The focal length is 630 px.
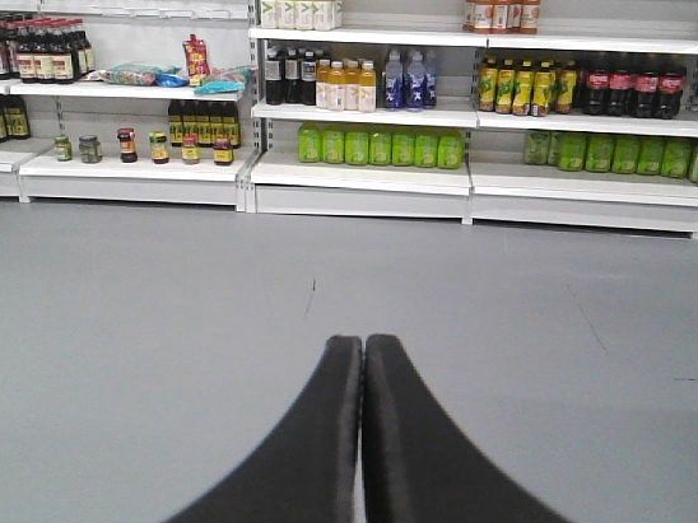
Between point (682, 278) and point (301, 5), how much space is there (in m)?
1.686

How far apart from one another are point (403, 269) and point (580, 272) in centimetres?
61.9

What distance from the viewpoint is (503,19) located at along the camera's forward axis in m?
2.353

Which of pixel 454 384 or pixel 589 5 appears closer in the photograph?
pixel 454 384

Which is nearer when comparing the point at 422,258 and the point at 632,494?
the point at 632,494

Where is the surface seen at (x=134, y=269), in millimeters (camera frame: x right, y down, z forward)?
(-724, 24, 2150)

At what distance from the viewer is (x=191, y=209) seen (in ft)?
8.649

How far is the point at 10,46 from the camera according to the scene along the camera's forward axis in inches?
100.99

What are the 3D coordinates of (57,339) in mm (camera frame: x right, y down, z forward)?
(-800, 212, 1778)

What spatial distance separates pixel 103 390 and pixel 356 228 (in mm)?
1183

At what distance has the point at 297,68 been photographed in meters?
2.491

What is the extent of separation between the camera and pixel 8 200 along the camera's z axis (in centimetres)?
268.3

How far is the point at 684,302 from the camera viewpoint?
2.030 metres

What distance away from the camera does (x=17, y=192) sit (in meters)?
2.657

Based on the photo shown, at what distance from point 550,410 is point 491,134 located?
1.543m

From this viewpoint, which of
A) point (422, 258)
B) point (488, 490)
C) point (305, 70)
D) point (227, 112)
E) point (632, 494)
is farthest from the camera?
point (227, 112)

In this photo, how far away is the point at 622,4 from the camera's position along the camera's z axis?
2.486 metres

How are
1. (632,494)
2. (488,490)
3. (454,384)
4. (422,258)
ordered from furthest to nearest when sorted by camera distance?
(422,258) > (454,384) > (632,494) > (488,490)

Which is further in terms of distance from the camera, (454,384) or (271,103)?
(271,103)

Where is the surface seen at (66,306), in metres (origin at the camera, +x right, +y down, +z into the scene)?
(-0.848, 0.132, 1.935)

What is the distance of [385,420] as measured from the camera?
87mm

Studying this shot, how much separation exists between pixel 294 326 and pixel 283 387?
0.912 ft

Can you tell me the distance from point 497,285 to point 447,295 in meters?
0.197
